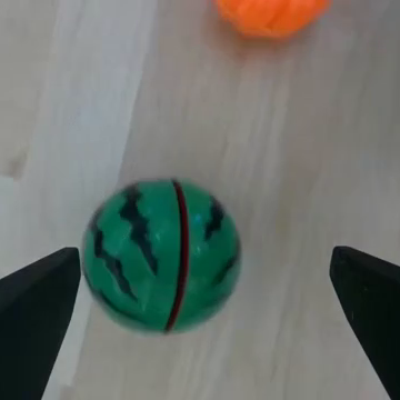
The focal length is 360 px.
Does the end effector have to travel left to line up with the green striped ball at pixel [164, 256]? True or false?
Answer:
True
How far in the gripper's pointing direction does the green striped ball at pixel [164, 256] lie beyond the fingertips? Round it. Say it as you would aloud.
Answer:
One centimetre
